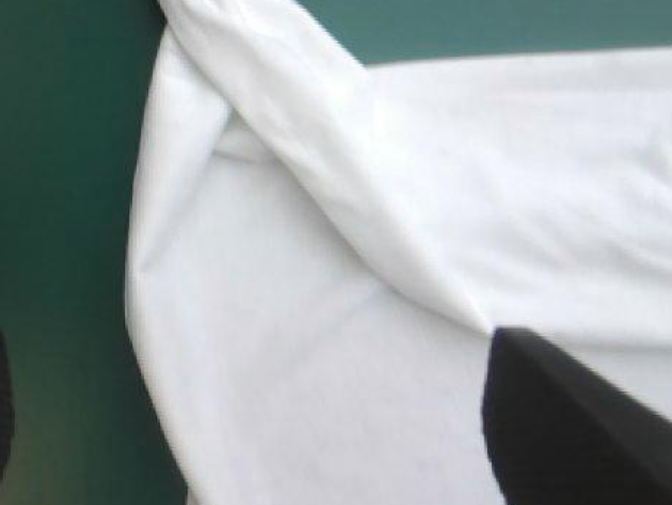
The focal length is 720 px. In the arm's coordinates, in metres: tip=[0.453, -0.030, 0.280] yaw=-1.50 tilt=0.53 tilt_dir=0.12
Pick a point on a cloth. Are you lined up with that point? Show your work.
Cloth: pixel (397, 310)
Where the gripper would land: (262, 334)
Offset right in the picture: about 0.059 m
Offset up in the picture: about 0.010 m
Picture right, in the arm's axes = (cos(yaw), sin(yaw)) = (cos(-1.50), sin(-1.50)) = (0.071, -0.997)
Picture up, in the arm's axes = (-sin(yaw), cos(yaw)) = (0.997, 0.071)
Move = offset right * picture right + offset up * picture up = 0.059 * (0.071, -0.997) + 0.010 * (0.997, 0.071) = (0.014, -0.058) m
Goal = tip + move = (0.453, -0.030) + (0.014, -0.058) = (0.467, -0.088) m
Length of the move = sqrt(0.014^2 + (-0.058)^2) = 0.060 m
Lined up (within 0.02 m)? 0.060 >= 0.02, so no
